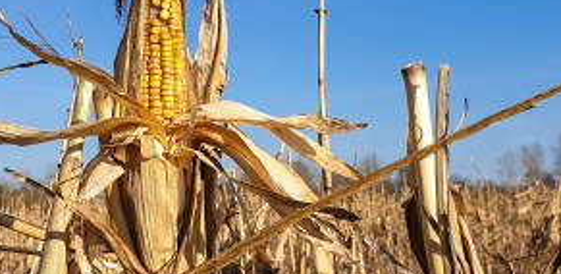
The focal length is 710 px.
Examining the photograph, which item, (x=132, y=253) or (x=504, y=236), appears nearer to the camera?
(x=132, y=253)

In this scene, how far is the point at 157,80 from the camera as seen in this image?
172 cm

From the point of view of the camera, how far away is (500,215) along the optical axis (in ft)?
52.1

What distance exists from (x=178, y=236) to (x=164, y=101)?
1.13 feet

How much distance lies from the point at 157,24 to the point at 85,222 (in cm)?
55

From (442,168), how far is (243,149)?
0.49 m

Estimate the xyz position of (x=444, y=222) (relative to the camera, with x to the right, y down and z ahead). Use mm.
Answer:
(284, 150, 1310)

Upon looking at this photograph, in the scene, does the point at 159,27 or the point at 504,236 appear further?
the point at 504,236

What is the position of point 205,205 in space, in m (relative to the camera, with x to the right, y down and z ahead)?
(-0.17, 0.16, 1.61)

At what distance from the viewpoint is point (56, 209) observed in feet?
3.38

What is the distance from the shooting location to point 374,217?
12.2m

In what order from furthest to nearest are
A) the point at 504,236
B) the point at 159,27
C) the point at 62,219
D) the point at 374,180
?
1. the point at 504,236
2. the point at 159,27
3. the point at 62,219
4. the point at 374,180

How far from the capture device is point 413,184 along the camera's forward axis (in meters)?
1.36

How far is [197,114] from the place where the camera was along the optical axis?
5.17ft

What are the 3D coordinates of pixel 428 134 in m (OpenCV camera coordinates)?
(0.26, -0.01, 1.33)

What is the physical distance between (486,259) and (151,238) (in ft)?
38.0

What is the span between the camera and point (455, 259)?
1.31 meters

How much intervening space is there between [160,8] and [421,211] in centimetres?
86

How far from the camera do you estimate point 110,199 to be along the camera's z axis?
5.20 feet

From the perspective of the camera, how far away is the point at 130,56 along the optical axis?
1694 mm

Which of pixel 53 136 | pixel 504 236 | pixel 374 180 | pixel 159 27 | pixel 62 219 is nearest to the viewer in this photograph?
pixel 374 180

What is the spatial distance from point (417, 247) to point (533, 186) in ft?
32.4

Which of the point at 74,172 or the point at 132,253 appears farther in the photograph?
the point at 132,253
